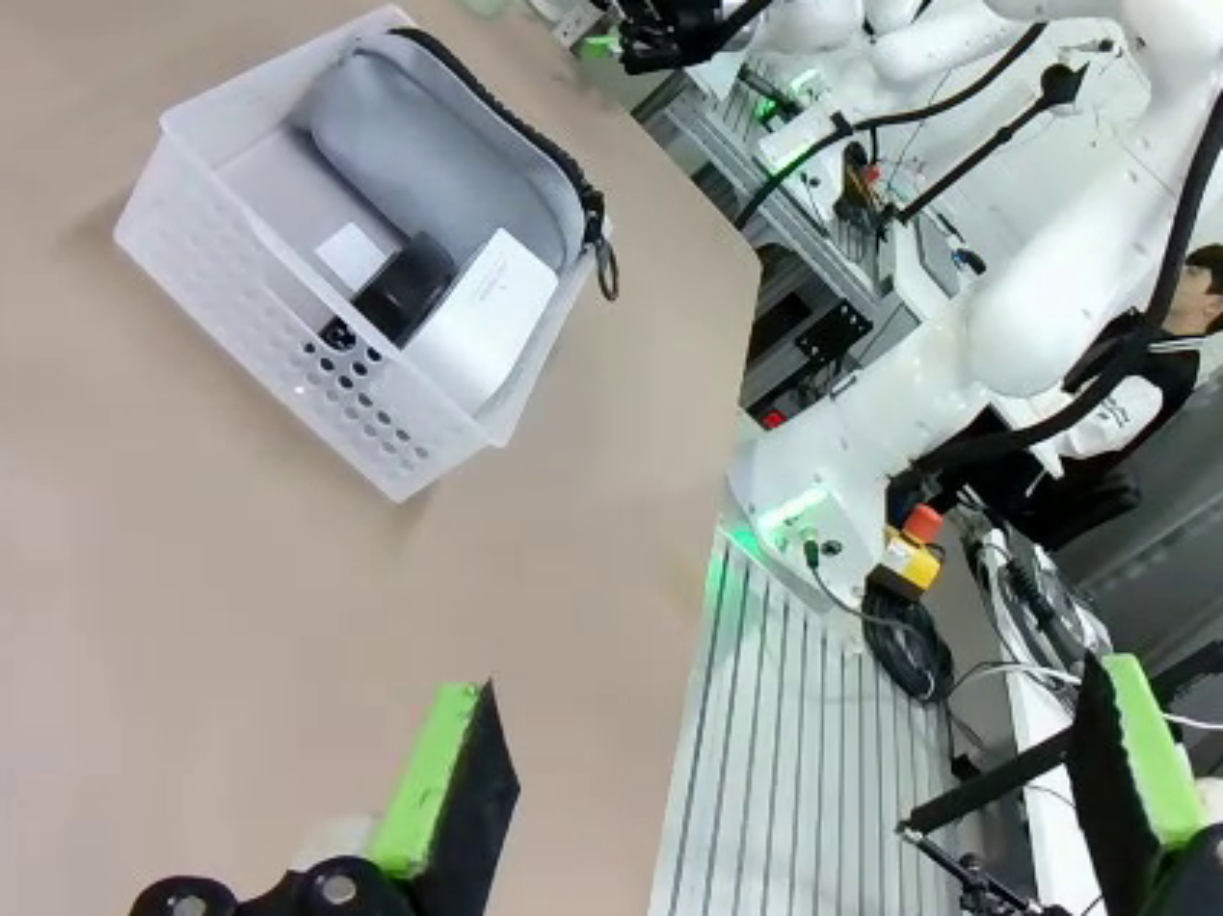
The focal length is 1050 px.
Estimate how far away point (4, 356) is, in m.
0.355
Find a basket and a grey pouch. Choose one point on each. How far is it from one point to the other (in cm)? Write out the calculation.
Basket: pixel (232, 212), depth ~ 41.6 cm
Grey pouch: pixel (400, 114), depth ~ 59.9 cm
Offset across the image ~ 8.9 cm
Depth offset = 59.9 - 41.6 = 18.3 cm
Distance = sqrt(offset across the image**2 + depth offset**2) = sqrt(8.9**2 + 18.3**2) = 20.3 cm
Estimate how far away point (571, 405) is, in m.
0.677
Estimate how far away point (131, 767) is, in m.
0.306
